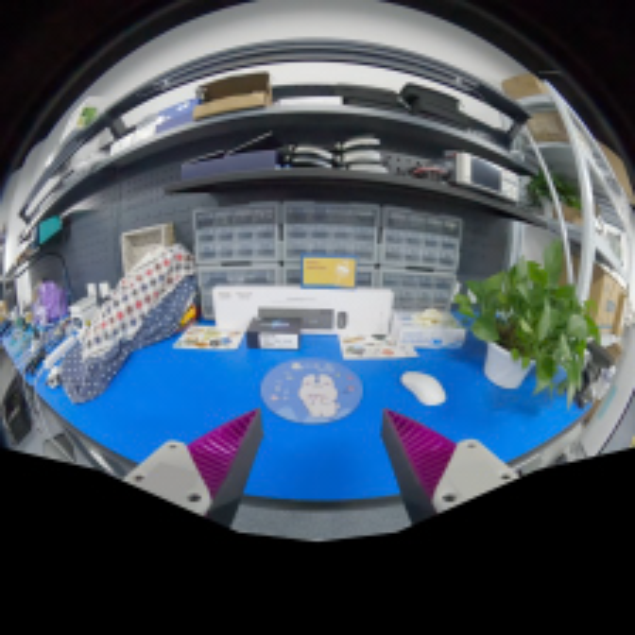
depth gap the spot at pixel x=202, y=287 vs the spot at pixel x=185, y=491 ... 0.688 metres
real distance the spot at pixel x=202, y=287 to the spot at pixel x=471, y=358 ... 0.860 metres
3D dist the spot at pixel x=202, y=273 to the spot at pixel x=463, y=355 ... 0.839 metres
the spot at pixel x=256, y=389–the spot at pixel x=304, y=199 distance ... 0.639 metres
